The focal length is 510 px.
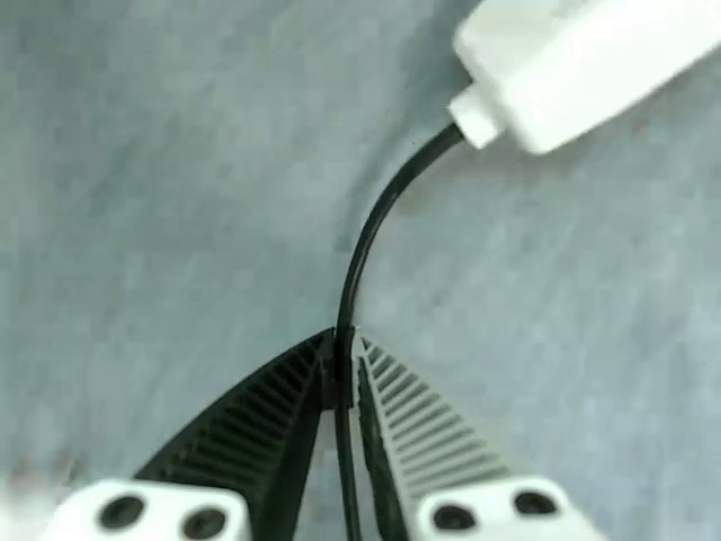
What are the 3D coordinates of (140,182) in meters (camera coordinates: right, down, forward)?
(-0.056, -0.022, 0.130)

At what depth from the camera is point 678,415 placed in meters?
0.11

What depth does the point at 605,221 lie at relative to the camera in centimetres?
10.6

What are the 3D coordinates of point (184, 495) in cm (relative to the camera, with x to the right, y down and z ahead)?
(-2.5, 3.3, 7.4)

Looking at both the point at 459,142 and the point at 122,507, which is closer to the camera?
the point at 122,507

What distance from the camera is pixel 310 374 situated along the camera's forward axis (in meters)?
0.11

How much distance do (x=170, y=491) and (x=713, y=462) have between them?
0.11 meters

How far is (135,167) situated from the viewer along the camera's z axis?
130mm

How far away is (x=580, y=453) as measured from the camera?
11.8 cm

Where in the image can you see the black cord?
(362,242)

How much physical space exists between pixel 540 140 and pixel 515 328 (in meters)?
0.04

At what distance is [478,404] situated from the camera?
120mm

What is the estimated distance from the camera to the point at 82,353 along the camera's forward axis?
143mm

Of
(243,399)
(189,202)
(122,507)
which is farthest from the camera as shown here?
(189,202)

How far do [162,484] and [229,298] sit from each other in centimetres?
5.9

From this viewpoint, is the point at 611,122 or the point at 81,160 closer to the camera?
the point at 611,122

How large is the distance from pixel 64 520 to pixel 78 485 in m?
0.10

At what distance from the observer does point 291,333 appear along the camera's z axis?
0.13 m
